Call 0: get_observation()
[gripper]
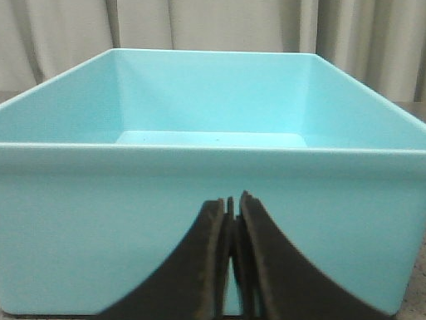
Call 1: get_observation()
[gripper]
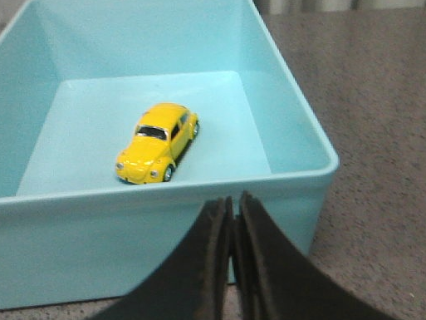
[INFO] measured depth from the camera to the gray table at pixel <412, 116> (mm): 440
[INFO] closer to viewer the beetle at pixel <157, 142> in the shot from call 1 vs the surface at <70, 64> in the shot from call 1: beetle at pixel <157, 142> in the shot from call 1
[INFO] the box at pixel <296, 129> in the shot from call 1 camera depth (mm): 286
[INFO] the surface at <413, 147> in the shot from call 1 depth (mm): 397
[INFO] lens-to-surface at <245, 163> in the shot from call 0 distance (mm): 185
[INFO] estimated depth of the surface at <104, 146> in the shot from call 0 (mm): 184
